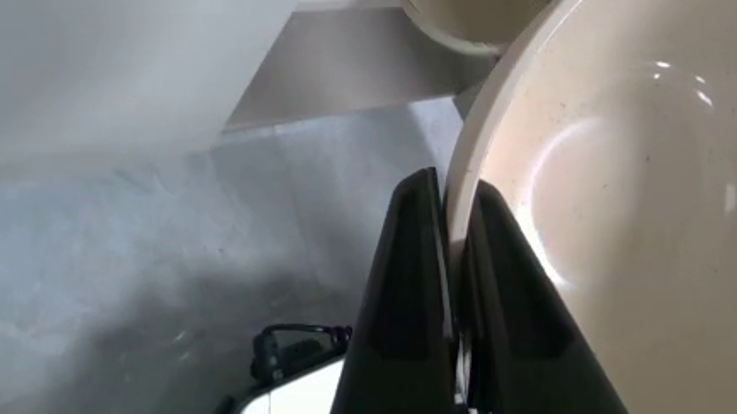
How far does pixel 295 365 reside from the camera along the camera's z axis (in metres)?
0.567

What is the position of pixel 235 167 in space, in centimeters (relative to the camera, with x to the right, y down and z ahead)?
(-18.2, -5.5, 78.3)

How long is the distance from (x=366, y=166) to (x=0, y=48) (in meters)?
0.592

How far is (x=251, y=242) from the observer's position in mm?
780

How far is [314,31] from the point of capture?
29.00 inches

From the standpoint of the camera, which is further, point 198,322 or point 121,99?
point 198,322

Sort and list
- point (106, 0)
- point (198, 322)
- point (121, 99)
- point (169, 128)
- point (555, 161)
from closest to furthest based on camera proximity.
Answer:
point (555, 161)
point (106, 0)
point (121, 99)
point (169, 128)
point (198, 322)

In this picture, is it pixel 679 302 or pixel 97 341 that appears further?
pixel 97 341

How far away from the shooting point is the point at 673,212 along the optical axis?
15.7 centimetres

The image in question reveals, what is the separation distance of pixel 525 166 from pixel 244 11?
0.279 m

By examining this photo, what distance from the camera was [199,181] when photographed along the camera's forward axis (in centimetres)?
76.0

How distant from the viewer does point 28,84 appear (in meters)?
0.376

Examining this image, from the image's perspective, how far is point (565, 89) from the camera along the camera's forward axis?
0.137 metres

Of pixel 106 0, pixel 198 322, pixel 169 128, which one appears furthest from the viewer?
pixel 198 322

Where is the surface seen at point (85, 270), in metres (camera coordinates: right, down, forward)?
(-0.339, 0.076, 0.686)

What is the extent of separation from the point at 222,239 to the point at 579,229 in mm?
661

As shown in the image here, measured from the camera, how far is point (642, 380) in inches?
6.05

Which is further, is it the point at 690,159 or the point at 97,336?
the point at 97,336

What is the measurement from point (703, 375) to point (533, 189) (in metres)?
0.075

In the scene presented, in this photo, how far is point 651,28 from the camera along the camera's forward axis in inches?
5.23

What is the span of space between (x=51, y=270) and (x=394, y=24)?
1.783 ft

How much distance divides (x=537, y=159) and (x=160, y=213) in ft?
2.186

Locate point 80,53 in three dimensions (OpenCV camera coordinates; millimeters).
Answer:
(-178, -95, 355)
